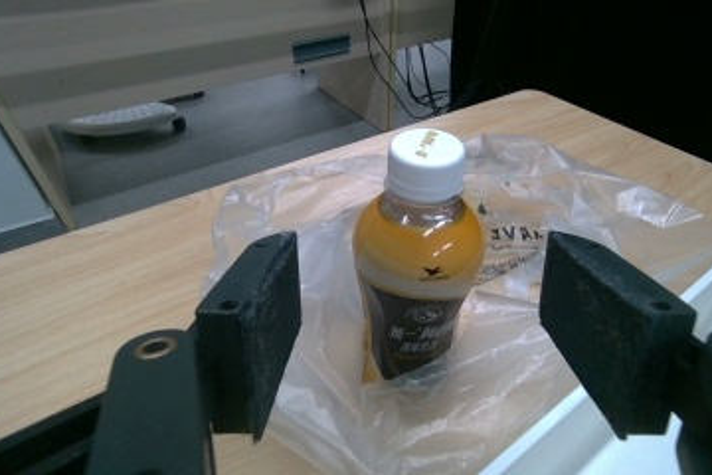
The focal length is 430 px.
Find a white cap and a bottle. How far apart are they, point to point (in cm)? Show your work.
White cap: pixel (426, 155), depth ≈ 15.9 cm
Bottle: pixel (418, 234), depth ≈ 16.9 cm
Gap across the image ≈ 2.9 cm
Depth gap = 16.9 - 15.9 = 1.0 cm
Total distance = √(gap across the image² + depth gap²) = √(2.9² + 1.0²) = 3.1 cm
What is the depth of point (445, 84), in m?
1.908
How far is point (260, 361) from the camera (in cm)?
7.4
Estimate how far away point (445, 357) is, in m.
0.187
